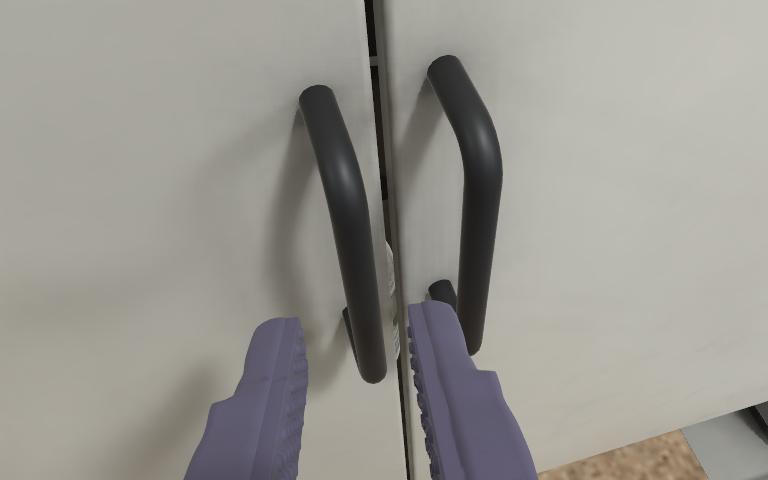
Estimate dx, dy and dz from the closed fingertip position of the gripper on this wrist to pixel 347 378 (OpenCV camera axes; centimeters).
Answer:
(-1.0, 4.0, 14.7)

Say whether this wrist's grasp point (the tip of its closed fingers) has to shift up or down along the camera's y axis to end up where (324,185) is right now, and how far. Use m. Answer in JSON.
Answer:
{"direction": "up", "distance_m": 0.038}

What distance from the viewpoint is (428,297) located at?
0.908ft

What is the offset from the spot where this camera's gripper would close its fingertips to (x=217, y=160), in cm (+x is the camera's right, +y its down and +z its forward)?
(-4.0, -4.7, 2.1)

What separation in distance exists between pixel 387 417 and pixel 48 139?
9.66 inches

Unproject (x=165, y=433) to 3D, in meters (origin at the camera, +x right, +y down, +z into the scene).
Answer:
(-0.099, 0.088, 0.306)

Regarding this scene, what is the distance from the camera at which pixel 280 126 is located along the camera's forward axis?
18.4 centimetres

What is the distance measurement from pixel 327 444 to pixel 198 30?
0.267m

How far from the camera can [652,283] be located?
0.325 m

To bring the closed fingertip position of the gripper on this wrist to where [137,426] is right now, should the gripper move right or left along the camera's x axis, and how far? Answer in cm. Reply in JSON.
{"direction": "left", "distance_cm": 10.1}

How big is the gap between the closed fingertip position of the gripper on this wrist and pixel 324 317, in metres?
0.101

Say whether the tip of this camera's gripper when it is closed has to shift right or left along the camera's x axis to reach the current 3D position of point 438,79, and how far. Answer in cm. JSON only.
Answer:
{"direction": "right", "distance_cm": 2.1}

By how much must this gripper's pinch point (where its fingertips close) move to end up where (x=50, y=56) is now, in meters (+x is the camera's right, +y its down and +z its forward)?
(-0.068, -0.066, -0.017)

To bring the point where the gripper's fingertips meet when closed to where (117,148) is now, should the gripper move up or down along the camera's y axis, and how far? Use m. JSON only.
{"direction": "up", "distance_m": 0.049}

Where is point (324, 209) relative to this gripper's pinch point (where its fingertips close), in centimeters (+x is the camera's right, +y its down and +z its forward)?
(-1.2, -3.5, 4.9)

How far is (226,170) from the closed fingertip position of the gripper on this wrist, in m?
0.064

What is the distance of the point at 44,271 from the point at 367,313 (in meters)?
0.098

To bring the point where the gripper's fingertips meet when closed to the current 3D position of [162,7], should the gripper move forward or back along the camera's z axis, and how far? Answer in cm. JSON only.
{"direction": "back", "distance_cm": 1.8}

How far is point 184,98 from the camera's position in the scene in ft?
0.553

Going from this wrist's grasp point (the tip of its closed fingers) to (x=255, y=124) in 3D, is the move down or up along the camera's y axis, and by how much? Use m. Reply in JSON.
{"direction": "up", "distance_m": 0.056}
